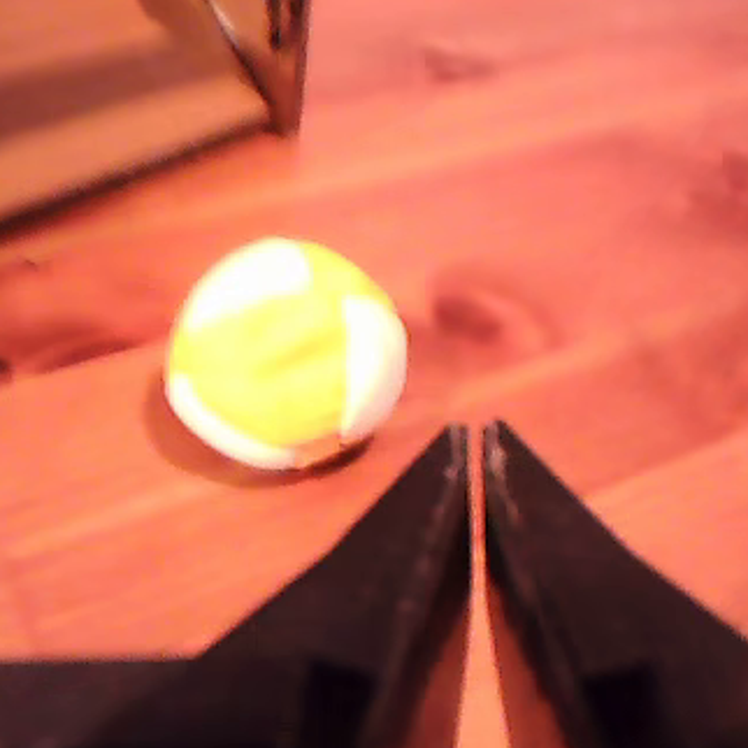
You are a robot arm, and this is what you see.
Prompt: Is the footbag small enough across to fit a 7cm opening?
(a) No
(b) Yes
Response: b

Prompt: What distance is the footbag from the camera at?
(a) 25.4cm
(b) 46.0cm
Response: a

